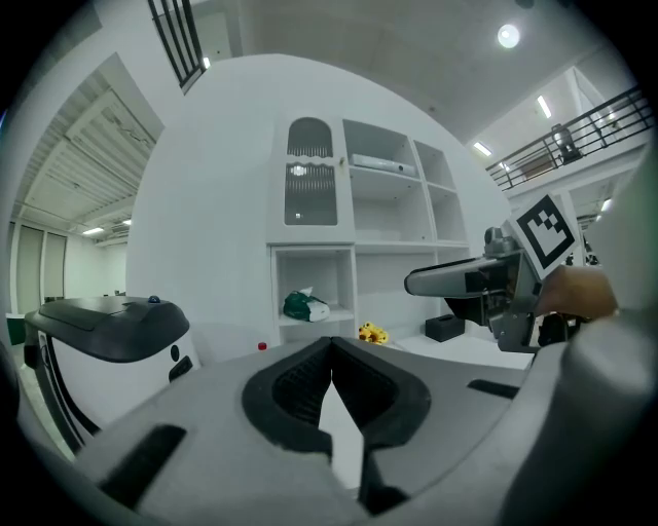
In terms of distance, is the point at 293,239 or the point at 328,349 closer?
the point at 328,349

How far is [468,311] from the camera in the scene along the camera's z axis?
145 millimetres

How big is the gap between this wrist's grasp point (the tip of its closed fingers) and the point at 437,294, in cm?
11.7

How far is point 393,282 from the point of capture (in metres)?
0.83

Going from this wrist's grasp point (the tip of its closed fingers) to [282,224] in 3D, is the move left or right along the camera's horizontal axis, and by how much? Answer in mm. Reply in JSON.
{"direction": "left", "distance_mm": 159}

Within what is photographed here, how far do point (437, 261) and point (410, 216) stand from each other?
15.68 inches

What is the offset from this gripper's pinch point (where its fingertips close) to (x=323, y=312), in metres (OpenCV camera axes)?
(-0.027, 0.107, 0.369)

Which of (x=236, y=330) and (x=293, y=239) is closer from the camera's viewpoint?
(x=293, y=239)

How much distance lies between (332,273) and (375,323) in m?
0.36

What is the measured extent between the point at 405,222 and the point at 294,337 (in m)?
0.84

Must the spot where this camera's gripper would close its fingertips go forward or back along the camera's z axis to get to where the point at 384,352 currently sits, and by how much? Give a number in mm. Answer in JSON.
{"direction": "back", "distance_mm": 31}

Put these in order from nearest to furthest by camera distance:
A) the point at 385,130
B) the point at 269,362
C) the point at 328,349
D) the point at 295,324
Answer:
the point at 269,362 → the point at 328,349 → the point at 295,324 → the point at 385,130

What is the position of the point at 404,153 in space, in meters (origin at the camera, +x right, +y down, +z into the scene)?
(0.425, -0.617, 0.722)

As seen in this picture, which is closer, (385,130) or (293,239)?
(293,239)

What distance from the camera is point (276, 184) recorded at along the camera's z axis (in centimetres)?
48.8

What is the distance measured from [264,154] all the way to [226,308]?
33.94 inches

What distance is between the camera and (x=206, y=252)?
2.181 ft

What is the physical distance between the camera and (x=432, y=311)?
864 millimetres

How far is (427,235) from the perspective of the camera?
0.66 metres

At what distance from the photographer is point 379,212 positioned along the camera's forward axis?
2.764 ft

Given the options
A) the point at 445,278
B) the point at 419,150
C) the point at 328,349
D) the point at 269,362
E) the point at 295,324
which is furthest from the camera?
the point at 419,150

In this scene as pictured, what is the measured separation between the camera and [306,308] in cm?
45.4

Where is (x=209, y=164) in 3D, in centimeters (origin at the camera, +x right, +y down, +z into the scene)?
(-70.8, -57.7, 69.1)

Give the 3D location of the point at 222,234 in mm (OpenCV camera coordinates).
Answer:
(-535, -139, 686)

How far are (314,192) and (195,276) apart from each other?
0.71 meters

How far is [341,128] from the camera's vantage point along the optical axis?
569 mm

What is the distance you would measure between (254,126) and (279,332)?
3.879 feet
